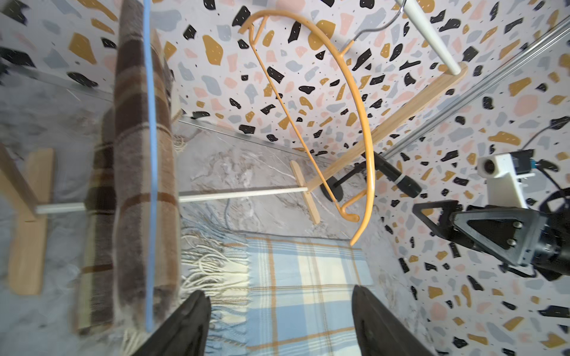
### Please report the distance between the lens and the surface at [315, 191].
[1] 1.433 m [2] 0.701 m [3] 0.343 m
[2]

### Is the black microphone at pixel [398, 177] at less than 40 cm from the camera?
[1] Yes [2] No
[2]

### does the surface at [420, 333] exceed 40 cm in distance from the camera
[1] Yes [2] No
[1]

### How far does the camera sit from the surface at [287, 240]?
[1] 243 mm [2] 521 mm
[2]

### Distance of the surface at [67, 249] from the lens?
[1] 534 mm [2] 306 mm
[2]

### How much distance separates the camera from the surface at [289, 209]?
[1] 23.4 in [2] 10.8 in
[1]

